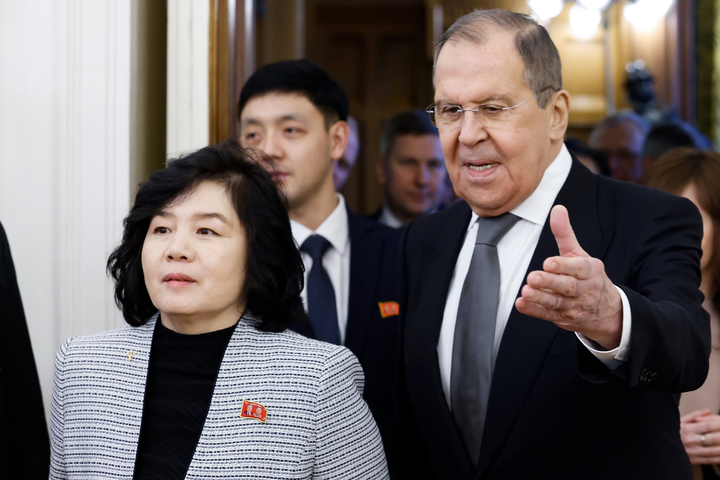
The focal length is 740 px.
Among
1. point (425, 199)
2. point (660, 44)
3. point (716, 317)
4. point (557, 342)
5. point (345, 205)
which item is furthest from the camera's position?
point (660, 44)

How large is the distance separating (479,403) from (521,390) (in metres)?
0.13

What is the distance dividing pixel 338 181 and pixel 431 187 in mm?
480

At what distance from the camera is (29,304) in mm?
2312

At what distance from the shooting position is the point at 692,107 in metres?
6.43

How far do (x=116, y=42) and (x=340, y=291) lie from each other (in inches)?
41.8

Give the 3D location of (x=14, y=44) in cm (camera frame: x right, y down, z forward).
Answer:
(-107, -60, 230)

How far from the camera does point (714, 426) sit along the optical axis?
2131 mm

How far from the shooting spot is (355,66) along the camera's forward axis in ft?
23.8

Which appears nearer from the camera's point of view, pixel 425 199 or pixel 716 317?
pixel 716 317

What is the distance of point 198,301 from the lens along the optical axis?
1770mm

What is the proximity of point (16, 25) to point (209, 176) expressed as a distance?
0.93 meters

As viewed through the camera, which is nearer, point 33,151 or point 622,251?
point 622,251

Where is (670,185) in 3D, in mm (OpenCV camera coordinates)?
(968, -170, 2318)

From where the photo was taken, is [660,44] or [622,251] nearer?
[622,251]

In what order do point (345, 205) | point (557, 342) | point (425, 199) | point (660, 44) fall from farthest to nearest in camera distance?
point (660, 44) → point (425, 199) → point (345, 205) → point (557, 342)

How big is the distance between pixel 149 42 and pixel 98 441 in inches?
53.1

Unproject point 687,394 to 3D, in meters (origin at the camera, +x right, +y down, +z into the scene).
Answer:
(0.99, 0.47, 2.26)

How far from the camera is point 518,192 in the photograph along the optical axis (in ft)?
6.11

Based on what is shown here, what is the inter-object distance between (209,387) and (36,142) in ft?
3.46

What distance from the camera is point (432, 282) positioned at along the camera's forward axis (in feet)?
6.68

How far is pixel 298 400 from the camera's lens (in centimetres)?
175

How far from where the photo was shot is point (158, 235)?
1.84 m
